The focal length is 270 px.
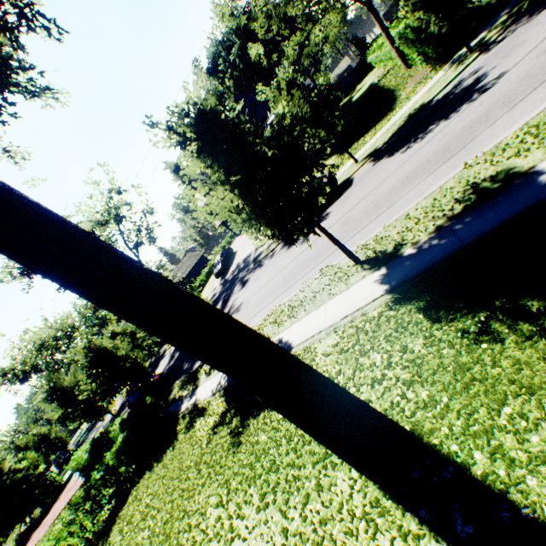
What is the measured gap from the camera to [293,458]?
5.34m

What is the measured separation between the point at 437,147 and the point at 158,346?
3942 cm

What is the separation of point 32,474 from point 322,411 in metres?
38.2

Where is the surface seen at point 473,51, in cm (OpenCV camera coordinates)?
(976, -1076, 1327)

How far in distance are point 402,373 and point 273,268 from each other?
43.2 ft

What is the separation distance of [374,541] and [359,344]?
138 inches

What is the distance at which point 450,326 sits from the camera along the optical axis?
4.72 m

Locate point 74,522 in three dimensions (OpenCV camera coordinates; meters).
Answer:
(-7.88, 9.91, 10.84)

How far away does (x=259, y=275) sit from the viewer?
63.2 feet

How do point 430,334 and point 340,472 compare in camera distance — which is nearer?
point 340,472

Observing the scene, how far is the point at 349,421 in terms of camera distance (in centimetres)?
337

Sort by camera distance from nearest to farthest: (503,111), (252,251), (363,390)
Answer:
(363,390), (503,111), (252,251)

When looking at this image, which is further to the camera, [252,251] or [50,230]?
[252,251]

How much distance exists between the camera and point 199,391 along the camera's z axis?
44.1ft

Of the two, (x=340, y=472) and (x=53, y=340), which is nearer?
(x=340, y=472)

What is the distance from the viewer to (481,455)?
3.09 m

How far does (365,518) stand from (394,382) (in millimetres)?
1998

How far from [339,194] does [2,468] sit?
129 feet

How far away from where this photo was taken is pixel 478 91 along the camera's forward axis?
10.3 m

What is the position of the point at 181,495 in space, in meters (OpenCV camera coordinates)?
(-2.61, 6.33, 7.78)

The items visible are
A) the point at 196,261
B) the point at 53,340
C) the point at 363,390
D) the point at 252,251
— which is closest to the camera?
the point at 363,390

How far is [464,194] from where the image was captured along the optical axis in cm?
685

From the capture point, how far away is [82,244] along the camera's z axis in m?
2.54
